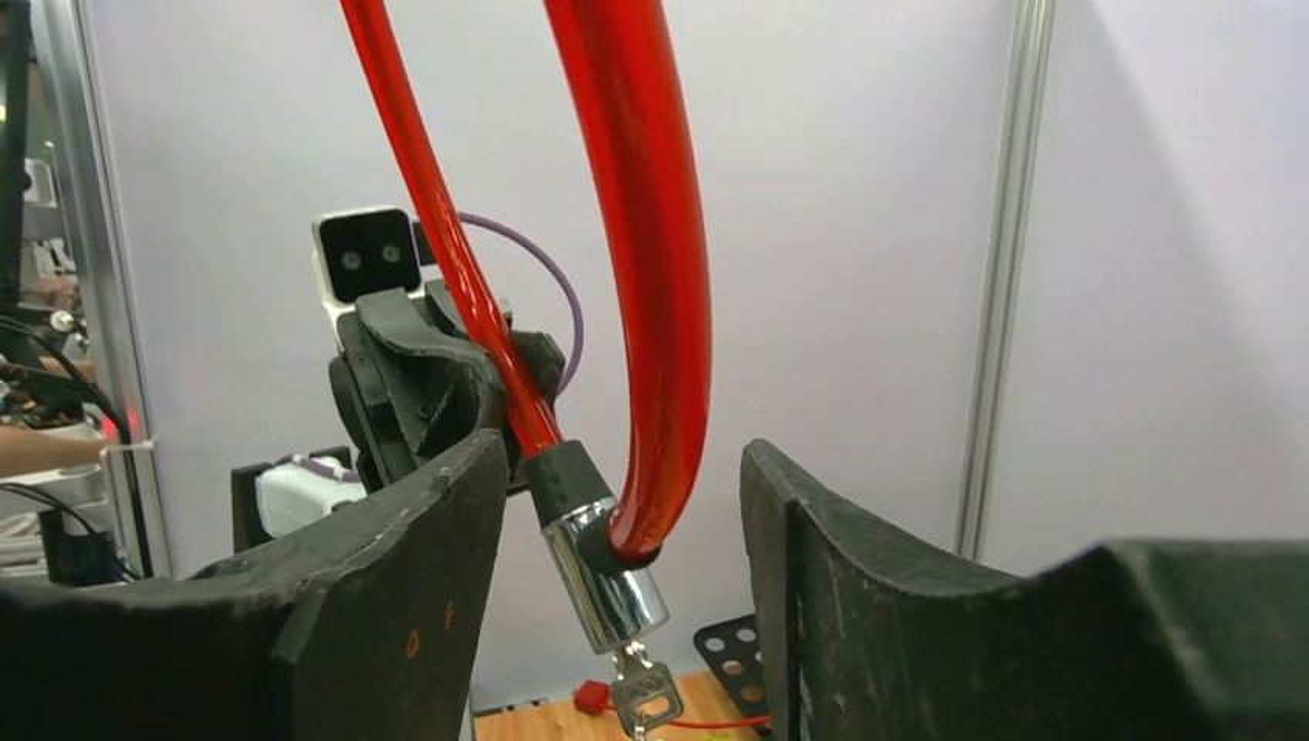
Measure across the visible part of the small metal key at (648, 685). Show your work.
Actual span ≈ 1.7 cm
Endpoints: (613, 700), (670, 676)
Span in pixels = √((670 - 613)² + (700 - 676)²) = 62 px
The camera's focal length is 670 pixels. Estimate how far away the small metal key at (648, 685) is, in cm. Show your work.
Depth = focal length · actual span / span in pixels = 670 · 1.7 / 62 = 18.4 cm
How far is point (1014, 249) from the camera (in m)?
0.88
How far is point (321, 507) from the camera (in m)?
0.46
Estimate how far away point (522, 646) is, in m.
0.81
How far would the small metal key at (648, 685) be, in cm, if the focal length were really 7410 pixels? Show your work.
Depth = focal length · actual span / span in pixels = 7410 · 1.7 / 62 = 203.2 cm
